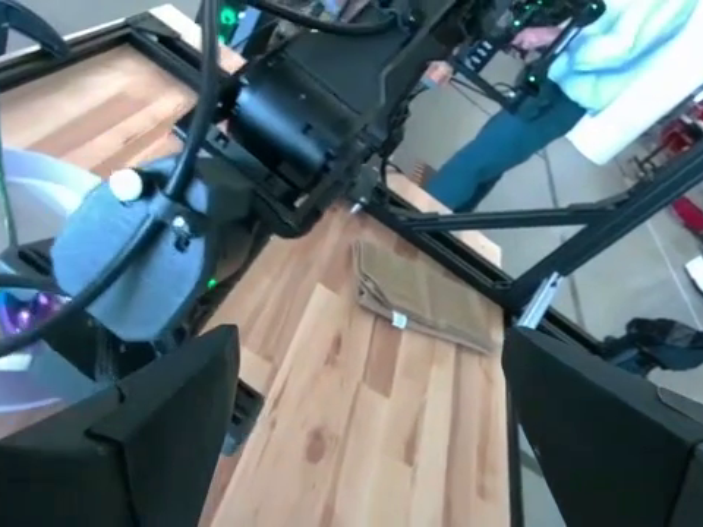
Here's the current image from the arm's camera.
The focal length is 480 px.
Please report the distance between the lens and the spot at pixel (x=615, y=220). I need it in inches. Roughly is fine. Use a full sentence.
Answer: From the lens, the spot at pixel (x=615, y=220) is about 27in away.
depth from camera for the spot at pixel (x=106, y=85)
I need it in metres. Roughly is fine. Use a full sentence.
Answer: The spot at pixel (x=106, y=85) sits 0.59m from the camera.
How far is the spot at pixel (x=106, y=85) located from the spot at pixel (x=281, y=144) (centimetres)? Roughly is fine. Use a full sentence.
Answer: Taking depth into account, the spot at pixel (x=106, y=85) and the spot at pixel (x=281, y=144) are 50cm apart.
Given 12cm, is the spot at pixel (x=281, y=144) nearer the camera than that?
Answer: no
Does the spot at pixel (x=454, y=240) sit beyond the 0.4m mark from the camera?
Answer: yes
